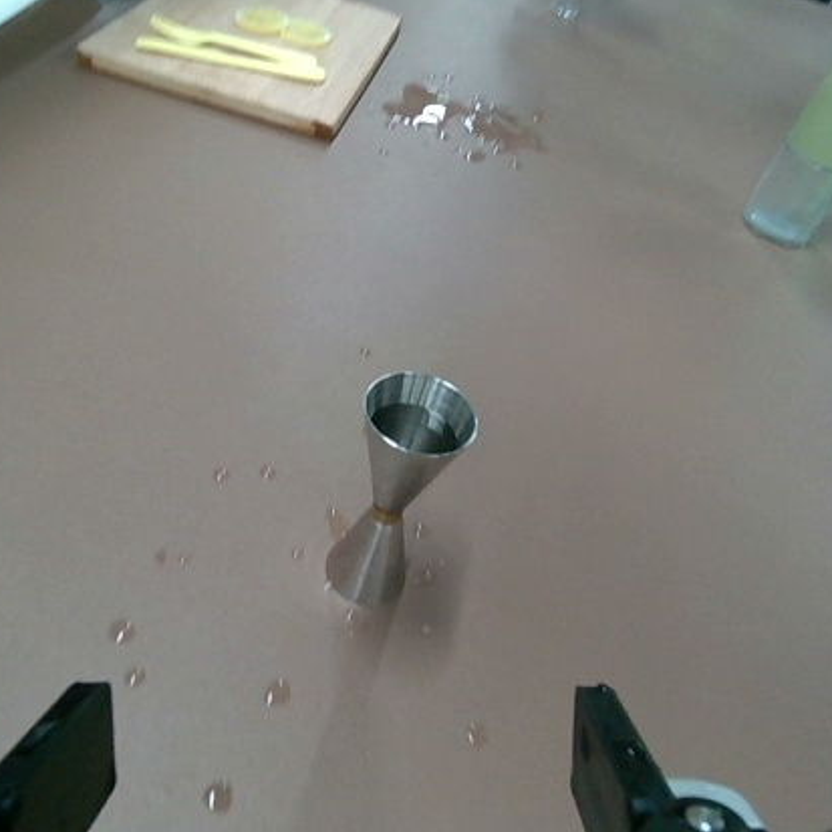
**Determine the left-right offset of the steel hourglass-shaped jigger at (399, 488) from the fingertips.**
11 millimetres to the right

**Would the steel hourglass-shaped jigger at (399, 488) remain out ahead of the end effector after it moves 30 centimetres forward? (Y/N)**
N

